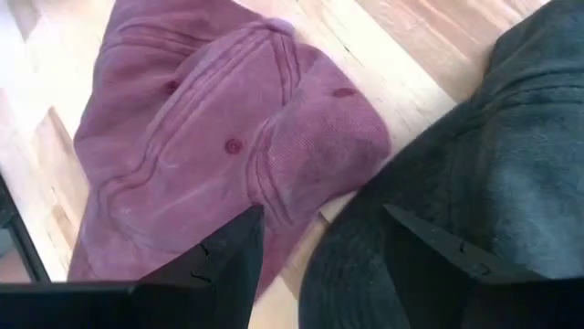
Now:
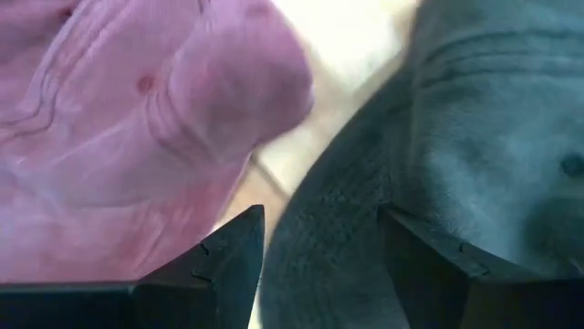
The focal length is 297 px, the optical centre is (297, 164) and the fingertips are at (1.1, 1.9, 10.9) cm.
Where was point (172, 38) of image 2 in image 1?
[257, 106]
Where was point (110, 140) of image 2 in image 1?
[204, 196]
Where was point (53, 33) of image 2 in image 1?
[160, 101]
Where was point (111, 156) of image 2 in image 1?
[209, 212]
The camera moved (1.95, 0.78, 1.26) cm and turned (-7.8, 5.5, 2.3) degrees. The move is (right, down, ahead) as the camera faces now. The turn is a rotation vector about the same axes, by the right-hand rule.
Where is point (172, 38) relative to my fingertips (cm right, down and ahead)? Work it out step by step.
Match in image 1: (257, 106)
Lens distortion: small
With the camera's turn undone = (257, 106) rotated by (7.8, -5.5, -2.3) degrees = (222, 63)
Shift in x = 222 − 172 = 50 px
Pixels from centre = 222 − 297 = -75 px
Depth = (focal length × move right − pixels from centre × move ahead) / shift = (297 × 1.95 − (-75) × 1.26) / 50 = (579.15 − (-94.5)) / 50 = 673.65 / 50 = 13.5 cm
Right of the camera = (x − centre x) × depth / focal length = (172 − 297) × 13.5 / 297 = -5.7 cm
Down from the camera = (y − centre y) × depth / focal length = (38 − 164) × 13.5 / 297 = -5.7 cm
Offset = (right, down, depth) − fingertips = (-5.7, -5.7, 13.5) − (1.1, 1.9, 10.9) = (-6.8, -7.6, 2.6) cm
If I closed now, would that point be between the fingertips? no
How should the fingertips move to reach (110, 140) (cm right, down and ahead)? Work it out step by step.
Match in image 1: (204, 196)
Lens distortion: small
With the camera's turn undone = (204, 196) rotated by (7.8, -5.5, -2.3) degrees = (173, 160)
Shift in x = 173 − 110 = 63 px
Pixels from centre = 173 − 297 = -124 px
Depth = (focal length × move right − pixels from centre × move ahead) / shift = (297 × 1.95 − (-124) × 1.26) / 63 = (579.15 − (-156.24)) / 63 = 735.39 / 63 = 11.7 cm
Right of the camera = (x − centre x) × depth / focal length = (110 − 297) × 11.7 / 297 = -7.4 cm
Down from the camera = (y − centre y) × depth / focal length = (140 − 164) × 11.7 / 297 = -0.9 cm
Offset = (right, down, depth) − fingertips = (-7.4, -0.9, 11.7) − (1.1, 1.9, 10.9) = (-8.5, -2.8, 0.8) cm
If I closed now, would that point be between the fingertips? no
